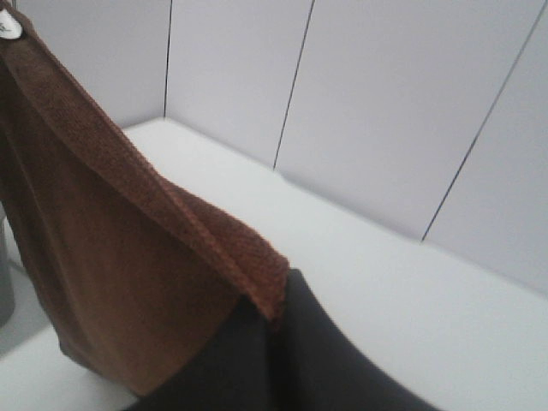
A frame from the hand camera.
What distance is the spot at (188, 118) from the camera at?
About 102.3 cm.

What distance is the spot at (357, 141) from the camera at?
About 80.4 cm.

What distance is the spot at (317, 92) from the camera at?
About 80.4 cm.

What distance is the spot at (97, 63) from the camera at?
About 84.5 cm.

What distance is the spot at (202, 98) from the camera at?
About 97.2 cm.

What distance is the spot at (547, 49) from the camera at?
About 59.1 cm.

